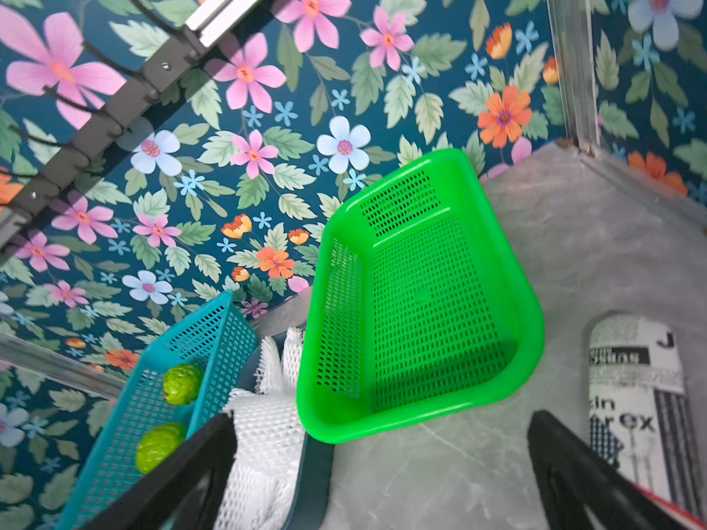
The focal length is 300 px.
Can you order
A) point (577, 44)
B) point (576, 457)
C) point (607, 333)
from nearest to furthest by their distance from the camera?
point (576, 457), point (607, 333), point (577, 44)

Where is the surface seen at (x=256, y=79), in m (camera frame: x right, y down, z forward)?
(-0.129, -0.235, 0.407)

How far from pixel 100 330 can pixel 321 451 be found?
650 millimetres

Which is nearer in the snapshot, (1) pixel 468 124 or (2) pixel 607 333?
(2) pixel 607 333

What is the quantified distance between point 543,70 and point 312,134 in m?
0.348

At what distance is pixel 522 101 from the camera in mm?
429

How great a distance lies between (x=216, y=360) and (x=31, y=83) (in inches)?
16.52

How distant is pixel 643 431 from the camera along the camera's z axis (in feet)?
0.665

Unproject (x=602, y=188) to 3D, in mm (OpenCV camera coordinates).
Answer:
(327, -93, 363)

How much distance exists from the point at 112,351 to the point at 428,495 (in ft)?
2.665

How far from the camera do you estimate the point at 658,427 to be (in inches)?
7.85

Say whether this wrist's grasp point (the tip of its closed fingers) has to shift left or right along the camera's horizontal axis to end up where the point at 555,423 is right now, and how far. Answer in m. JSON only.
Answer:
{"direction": "right", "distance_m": 0.051}

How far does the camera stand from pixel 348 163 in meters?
0.485

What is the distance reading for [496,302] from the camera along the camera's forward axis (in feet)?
1.188

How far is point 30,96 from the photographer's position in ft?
1.385

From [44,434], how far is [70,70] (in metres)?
0.741

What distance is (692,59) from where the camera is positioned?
0.264m

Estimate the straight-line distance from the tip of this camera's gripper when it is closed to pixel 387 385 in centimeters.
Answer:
31.0

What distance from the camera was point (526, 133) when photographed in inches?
18.04

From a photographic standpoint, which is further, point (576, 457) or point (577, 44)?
point (577, 44)

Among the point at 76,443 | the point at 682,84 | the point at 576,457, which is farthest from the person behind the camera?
the point at 76,443

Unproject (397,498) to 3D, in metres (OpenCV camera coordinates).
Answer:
(0.048, 0.226, 0.310)

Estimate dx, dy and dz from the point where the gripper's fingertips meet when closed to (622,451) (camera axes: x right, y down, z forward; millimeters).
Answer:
(188, 78, 108)

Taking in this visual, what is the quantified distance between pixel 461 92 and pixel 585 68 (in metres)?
0.166

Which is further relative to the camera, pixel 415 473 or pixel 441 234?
pixel 441 234

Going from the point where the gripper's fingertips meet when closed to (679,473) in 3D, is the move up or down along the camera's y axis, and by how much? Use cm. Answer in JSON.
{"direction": "down", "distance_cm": 8.3}

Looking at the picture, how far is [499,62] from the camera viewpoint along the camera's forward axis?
0.395m
